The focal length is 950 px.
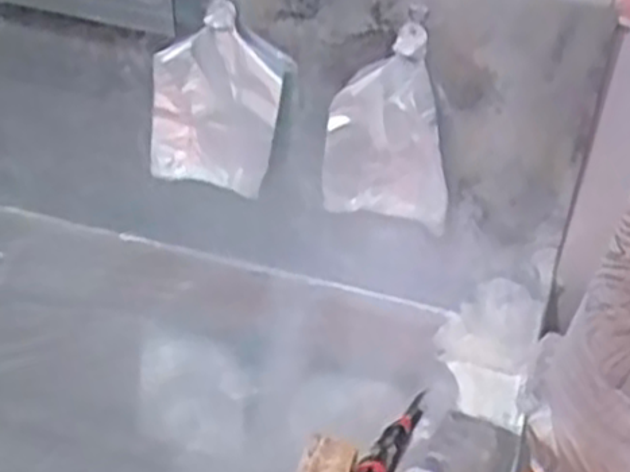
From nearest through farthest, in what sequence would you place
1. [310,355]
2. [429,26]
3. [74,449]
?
1. [74,449]
2. [429,26]
3. [310,355]

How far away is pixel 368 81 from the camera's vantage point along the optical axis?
1.37 m

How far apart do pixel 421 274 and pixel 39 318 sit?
0.59 meters

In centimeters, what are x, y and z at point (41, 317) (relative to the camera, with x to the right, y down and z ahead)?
(-39.4, 11.8, 133.9)

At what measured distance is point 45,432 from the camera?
1.12 metres

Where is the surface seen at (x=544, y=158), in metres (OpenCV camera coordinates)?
(0.347, -0.118, 1.478)

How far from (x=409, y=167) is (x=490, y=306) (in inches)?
9.24

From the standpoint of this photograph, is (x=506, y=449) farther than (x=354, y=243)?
No

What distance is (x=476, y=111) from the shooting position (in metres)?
1.39

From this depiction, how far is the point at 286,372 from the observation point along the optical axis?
4.714ft

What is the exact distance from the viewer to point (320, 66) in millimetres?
1413

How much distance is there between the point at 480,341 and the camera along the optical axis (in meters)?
1.38

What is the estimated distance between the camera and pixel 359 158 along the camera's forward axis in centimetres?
141.2

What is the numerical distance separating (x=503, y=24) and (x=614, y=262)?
1093mm

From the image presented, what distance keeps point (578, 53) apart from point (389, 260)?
412mm

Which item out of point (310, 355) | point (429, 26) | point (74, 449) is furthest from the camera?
point (310, 355)

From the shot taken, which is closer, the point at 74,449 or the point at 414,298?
the point at 74,449

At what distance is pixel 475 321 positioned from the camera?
4.619 ft

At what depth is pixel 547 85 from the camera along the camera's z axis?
1.43 meters

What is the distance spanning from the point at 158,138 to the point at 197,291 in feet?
0.83

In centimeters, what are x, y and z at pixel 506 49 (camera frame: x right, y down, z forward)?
(27.0, -26.5, 137.7)

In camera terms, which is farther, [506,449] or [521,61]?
[521,61]

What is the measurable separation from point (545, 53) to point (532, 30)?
0.135 ft
